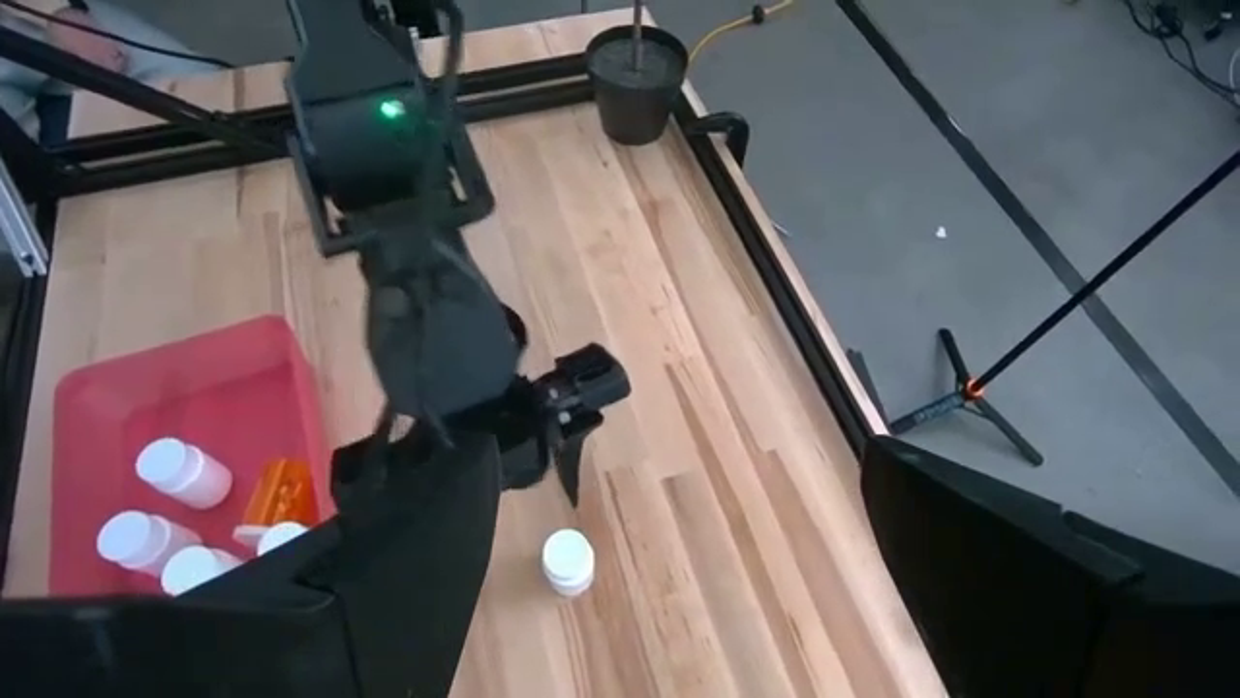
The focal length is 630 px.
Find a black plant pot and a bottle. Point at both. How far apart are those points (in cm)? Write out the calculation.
Black plant pot: at (634, 94), depth ≈ 71.3 cm
Bottle: at (179, 468), depth ≈ 49.1 cm
Gap across the image ≈ 52.6 cm
Depth gap = 71.3 − 49.1 = 22.2 cm
Distance = √(gap across the image² + depth gap²) = √(52.6² + 22.2²) = 57.1 cm
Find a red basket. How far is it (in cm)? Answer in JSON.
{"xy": [217, 390], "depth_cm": 59.8}
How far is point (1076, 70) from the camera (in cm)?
234.0
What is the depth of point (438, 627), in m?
0.08
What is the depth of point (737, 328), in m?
0.66
